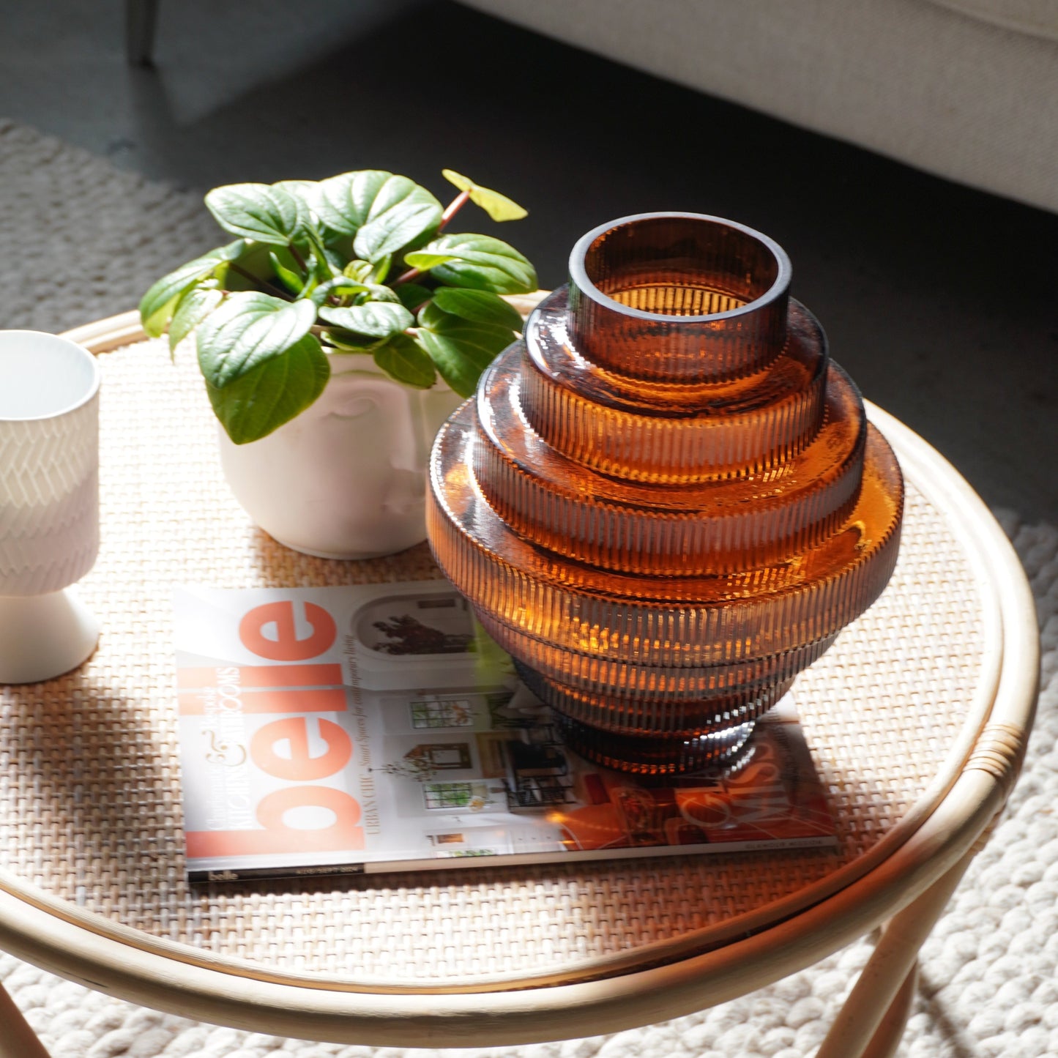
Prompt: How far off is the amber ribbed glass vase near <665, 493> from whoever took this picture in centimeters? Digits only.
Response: 85.8

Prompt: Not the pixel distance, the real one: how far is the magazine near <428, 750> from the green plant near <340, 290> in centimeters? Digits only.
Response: 21.5

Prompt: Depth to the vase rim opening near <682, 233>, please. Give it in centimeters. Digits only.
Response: 89.8

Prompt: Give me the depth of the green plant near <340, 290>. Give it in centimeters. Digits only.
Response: 99.7

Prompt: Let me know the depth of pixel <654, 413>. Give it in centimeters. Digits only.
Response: 84.8

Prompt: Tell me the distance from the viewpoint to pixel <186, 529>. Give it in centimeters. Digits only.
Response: 106.9

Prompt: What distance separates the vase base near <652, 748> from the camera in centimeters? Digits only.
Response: 94.6

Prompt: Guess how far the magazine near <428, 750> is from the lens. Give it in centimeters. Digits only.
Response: 95.7

